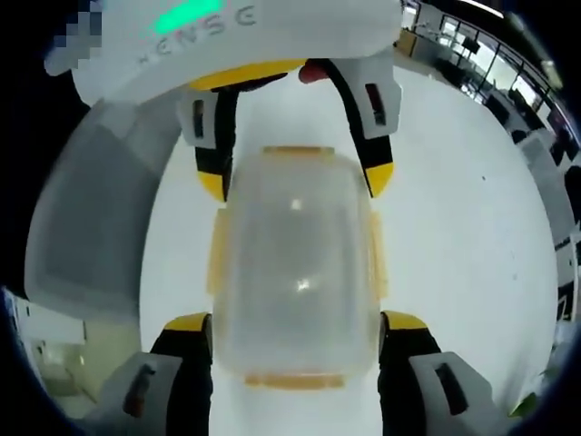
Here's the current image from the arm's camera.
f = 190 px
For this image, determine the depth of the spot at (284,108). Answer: ~29.1 centimetres.
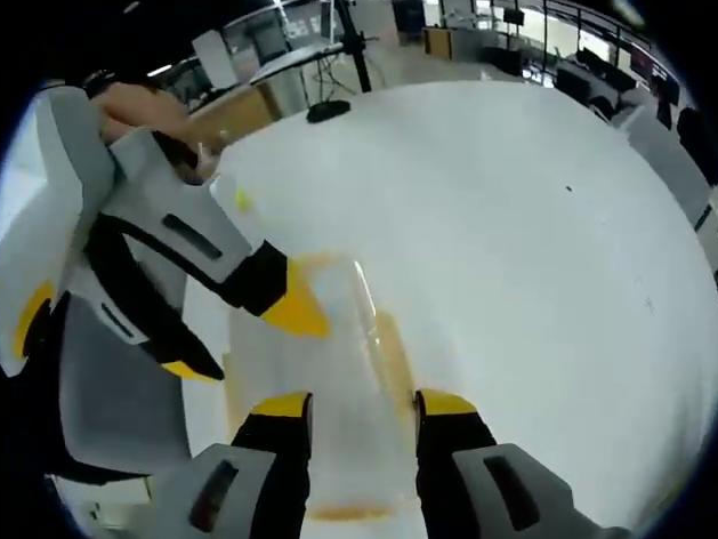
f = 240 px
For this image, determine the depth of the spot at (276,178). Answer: ~36.6 centimetres.
